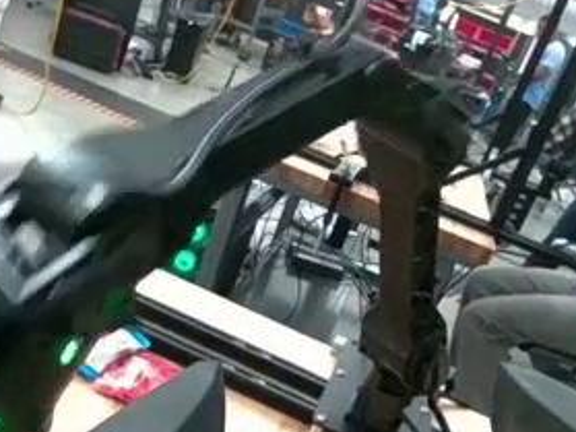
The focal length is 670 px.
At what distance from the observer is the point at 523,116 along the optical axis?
1.83m

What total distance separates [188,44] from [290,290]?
131.56 inches

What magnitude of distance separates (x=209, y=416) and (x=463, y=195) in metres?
1.87

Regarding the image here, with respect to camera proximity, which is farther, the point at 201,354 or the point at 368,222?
the point at 368,222

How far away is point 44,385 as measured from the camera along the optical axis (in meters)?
0.32

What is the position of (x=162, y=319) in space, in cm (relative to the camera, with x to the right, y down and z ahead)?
(-14.5, 12.0, 76.9)

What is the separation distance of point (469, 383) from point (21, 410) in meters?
1.88

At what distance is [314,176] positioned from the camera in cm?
171.3

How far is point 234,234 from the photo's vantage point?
209.9 centimetres

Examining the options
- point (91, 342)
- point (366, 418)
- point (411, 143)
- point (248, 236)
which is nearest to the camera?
point (91, 342)

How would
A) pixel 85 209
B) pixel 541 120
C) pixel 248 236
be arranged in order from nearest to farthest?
1. pixel 85 209
2. pixel 541 120
3. pixel 248 236

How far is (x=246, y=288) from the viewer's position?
8.195 feet

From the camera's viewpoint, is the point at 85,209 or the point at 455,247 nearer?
the point at 85,209

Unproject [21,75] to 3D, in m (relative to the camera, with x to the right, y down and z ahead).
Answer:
(-1.821, -0.950, 4.723)

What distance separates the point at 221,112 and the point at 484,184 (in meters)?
1.85

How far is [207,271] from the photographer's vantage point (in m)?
2.04

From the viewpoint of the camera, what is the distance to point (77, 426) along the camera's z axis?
0.58m

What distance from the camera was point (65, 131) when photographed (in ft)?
13.20

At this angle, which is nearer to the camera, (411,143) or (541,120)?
(411,143)

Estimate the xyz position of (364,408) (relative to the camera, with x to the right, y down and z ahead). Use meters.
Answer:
(0.081, 0.203, 0.690)

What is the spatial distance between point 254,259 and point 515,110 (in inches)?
46.15

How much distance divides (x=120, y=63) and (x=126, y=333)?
5013 mm

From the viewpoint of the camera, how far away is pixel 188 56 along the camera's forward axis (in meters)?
5.52
